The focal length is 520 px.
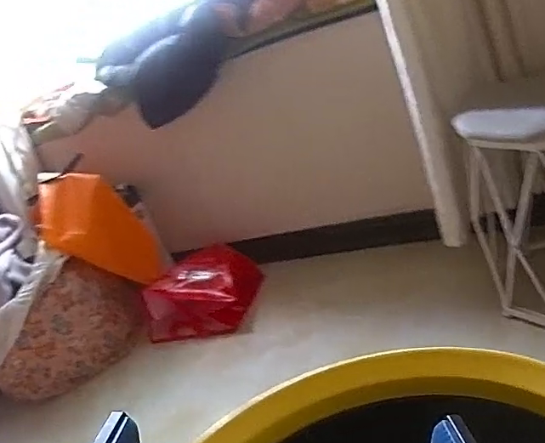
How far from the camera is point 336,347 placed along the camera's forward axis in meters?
1.180

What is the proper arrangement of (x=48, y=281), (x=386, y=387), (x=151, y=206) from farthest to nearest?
(x=151, y=206) → (x=48, y=281) → (x=386, y=387)

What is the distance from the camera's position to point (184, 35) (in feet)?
4.303

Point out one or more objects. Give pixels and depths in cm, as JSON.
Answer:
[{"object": "bin", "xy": [426, 369], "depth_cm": 27.0}]

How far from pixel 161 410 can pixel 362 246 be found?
73.6cm

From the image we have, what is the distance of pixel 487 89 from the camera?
0.994 metres

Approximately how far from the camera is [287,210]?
155.7cm

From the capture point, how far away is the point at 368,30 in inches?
46.89

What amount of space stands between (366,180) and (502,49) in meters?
0.539

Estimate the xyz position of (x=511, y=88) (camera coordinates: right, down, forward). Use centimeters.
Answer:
(47.0, -27.8, 94.6)

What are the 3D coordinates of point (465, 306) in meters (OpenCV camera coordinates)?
(0.436, 0.184, 1.113)

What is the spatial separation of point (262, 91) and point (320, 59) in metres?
0.188

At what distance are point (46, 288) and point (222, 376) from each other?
0.563 metres

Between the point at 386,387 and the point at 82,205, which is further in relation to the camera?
the point at 82,205

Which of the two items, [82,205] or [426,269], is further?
[82,205]

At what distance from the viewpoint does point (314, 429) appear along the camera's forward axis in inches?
10.86

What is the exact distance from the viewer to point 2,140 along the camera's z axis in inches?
67.44

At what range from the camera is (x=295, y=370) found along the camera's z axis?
3.827 ft
